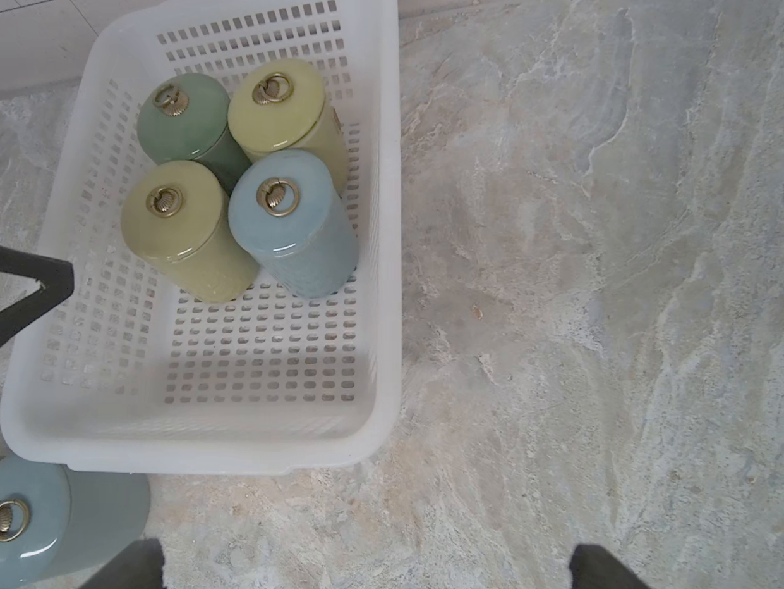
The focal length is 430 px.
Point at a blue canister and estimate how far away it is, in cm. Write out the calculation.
Location: (291, 225)
Edge pixels: (244, 248), (342, 205)
Apparent size = √((342 - 244)² + (248 - 205)²) = 107 px
Real size ≈ 7.5 cm
Depth = focal length × real size / apparent size = 430 × 7.5 / 107 = 30.1 cm
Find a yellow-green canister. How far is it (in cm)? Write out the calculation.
Location: (174, 212)
Edge pixels: (158, 270), (228, 199)
Apparent size = √((228 - 158)² + (270 - 199)²) = 100 px
Real size ≈ 7.1 cm
Depth = focal length × real size / apparent size = 430 × 7.1 / 100 = 30.5 cm
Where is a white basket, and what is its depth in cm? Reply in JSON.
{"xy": [152, 381], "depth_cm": 38.5}
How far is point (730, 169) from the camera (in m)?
0.34
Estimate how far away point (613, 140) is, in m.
0.37
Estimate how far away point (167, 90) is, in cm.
34.5
